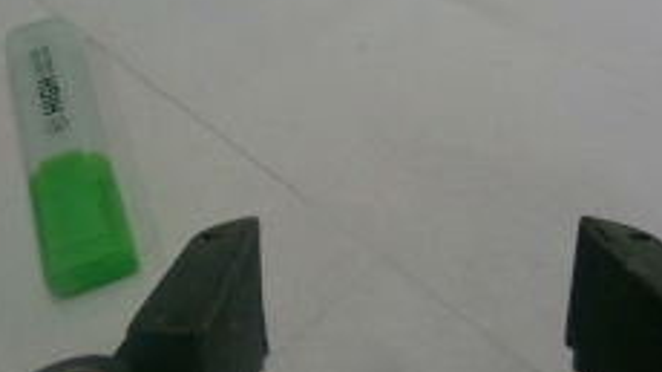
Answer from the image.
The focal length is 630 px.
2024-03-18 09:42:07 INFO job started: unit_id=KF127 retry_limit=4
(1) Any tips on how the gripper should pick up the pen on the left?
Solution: Grip gently across its narrow sides.
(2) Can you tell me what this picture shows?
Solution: A highlighter with a green end lies on a pale surface marked with thin lines, with two dark gripper fingers reaching in from the bottom.
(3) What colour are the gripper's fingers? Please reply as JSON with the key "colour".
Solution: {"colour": "black"}
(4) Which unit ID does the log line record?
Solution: The unit ID in the log line is KF127.
